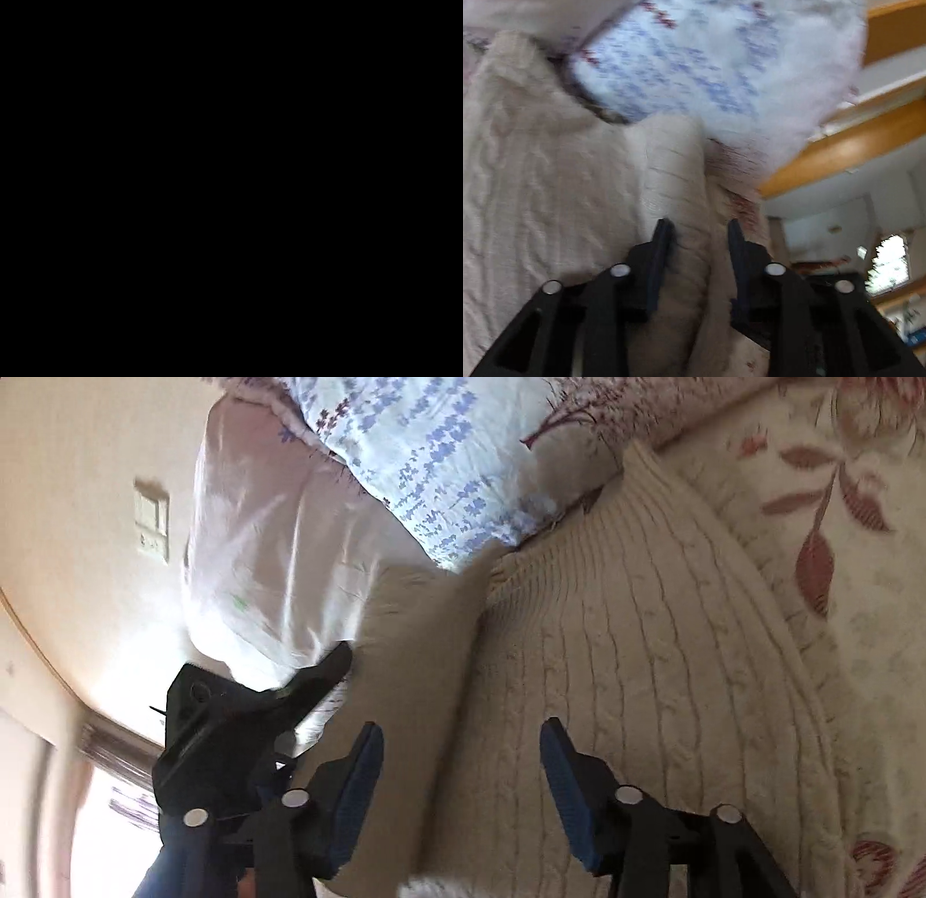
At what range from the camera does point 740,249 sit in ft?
0.299

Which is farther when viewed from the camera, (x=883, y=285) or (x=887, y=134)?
(x=883, y=285)

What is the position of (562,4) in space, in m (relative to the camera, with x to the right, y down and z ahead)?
(-0.089, -0.118, 0.099)

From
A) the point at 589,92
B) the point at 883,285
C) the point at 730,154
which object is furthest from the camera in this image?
the point at 883,285

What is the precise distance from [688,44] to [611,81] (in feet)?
0.218

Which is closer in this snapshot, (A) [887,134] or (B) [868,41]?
(B) [868,41]

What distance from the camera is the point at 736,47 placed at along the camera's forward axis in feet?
0.566

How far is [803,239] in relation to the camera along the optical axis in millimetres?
3481

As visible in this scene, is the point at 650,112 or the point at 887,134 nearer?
the point at 650,112

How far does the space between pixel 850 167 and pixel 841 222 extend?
2343 mm

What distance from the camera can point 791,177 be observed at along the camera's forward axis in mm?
1545

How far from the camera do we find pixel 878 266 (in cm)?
256.8

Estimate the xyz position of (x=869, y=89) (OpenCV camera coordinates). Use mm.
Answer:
(507, -273, 489)

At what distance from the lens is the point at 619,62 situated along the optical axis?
0.505 feet

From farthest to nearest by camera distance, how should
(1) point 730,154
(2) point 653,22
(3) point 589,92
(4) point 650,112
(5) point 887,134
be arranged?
(5) point 887,134, (1) point 730,154, (4) point 650,112, (3) point 589,92, (2) point 653,22

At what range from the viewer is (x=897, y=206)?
2.492 m

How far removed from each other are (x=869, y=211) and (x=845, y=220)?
43.4 cm

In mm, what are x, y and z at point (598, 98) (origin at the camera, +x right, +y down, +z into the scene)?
(-80, -72, 170)

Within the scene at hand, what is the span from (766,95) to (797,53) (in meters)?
0.061

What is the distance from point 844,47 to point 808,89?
0.309ft

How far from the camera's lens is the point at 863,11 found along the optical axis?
0.633 ft

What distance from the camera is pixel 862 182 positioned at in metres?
2.663

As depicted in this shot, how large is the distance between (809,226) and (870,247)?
1117 mm
